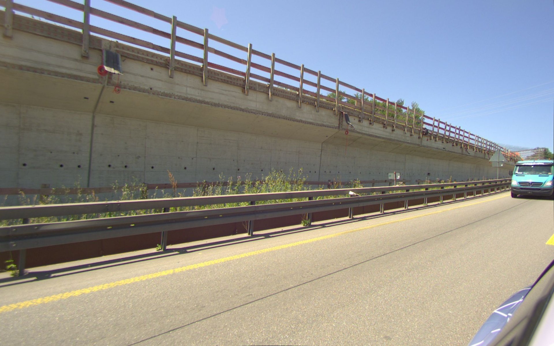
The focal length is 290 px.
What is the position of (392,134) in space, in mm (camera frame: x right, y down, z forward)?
(7330, -2084, 17559)

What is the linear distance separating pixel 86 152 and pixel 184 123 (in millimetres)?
3001

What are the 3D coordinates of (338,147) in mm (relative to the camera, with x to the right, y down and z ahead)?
(3584, -1173, 15658)

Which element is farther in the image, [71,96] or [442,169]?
[442,169]

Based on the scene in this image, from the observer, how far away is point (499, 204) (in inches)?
529

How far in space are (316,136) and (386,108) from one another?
5.51 meters

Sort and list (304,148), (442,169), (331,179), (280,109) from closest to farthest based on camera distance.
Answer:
(280,109)
(331,179)
(304,148)
(442,169)

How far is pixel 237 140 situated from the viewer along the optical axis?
37.0 feet

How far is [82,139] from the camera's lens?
794 cm

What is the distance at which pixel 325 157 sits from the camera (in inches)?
588

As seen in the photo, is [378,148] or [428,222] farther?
[378,148]

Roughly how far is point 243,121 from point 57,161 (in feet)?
19.1

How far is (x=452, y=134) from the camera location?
24.4 m

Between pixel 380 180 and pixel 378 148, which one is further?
pixel 378 148

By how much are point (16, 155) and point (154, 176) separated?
3388 mm

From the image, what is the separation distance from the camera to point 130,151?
878 cm

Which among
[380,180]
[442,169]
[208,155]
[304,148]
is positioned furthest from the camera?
[442,169]

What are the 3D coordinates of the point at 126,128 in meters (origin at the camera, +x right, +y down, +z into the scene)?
(-4.43, -1.19, 8.65)

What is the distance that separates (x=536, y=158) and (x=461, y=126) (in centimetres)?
672

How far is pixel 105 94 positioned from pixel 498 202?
686 inches

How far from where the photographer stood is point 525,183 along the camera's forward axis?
55.1 feet

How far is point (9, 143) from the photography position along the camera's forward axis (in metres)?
6.98

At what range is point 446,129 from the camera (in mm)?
23329
